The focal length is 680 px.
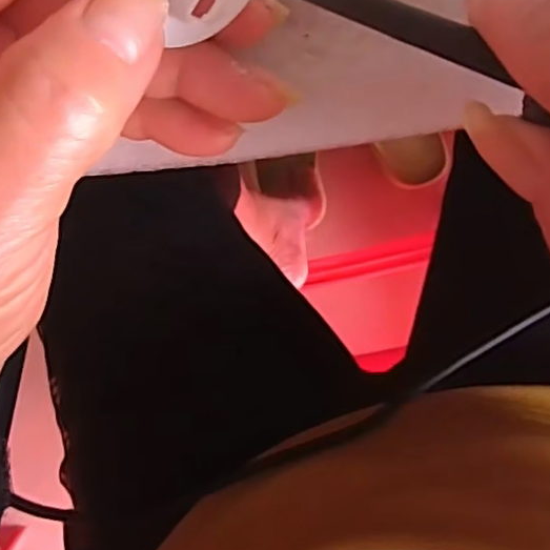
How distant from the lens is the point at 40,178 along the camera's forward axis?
107 mm

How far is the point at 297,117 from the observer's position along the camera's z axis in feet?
0.561

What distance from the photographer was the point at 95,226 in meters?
0.400

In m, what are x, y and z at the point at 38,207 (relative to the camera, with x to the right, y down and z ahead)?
(-0.040, -0.012, 0.110)

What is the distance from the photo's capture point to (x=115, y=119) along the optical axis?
0.367ft

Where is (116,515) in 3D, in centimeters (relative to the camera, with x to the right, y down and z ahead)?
(-9.1, 13.1, 39.1)

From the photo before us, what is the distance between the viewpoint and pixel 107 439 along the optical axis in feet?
1.316

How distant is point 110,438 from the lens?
40.1 centimetres

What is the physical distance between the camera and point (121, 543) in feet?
1.267

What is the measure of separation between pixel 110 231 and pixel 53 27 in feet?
0.992

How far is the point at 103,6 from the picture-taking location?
0.365 ft

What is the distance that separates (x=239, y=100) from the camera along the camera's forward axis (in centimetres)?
14.7

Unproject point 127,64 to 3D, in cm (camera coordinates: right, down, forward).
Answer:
(-2.6, -3.7, 11.2)

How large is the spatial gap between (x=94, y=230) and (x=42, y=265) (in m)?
0.287
